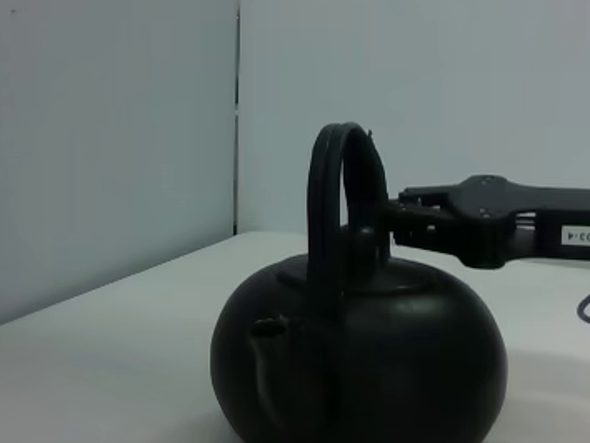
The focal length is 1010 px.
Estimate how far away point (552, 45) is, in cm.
82.3
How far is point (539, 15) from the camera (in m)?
0.823
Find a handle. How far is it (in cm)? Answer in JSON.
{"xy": [337, 257], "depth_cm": 42.1}
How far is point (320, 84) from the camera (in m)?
0.918
